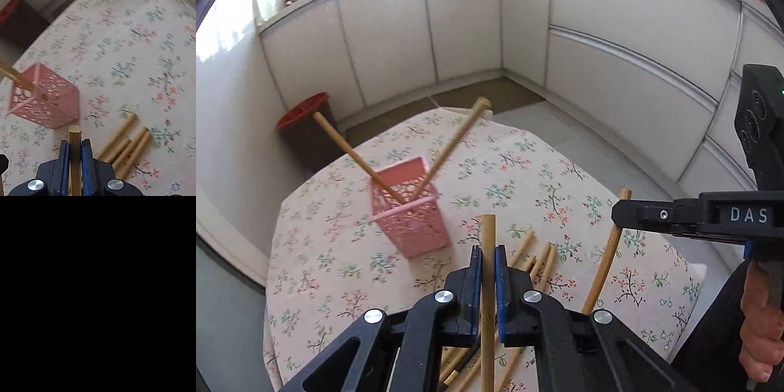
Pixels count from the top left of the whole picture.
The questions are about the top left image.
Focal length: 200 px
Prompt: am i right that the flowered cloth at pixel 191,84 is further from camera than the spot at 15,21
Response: No

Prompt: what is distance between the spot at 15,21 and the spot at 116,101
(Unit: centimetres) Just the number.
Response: 82.3

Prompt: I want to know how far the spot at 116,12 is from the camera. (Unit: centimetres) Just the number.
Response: 40.0

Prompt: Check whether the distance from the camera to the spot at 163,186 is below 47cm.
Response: Yes

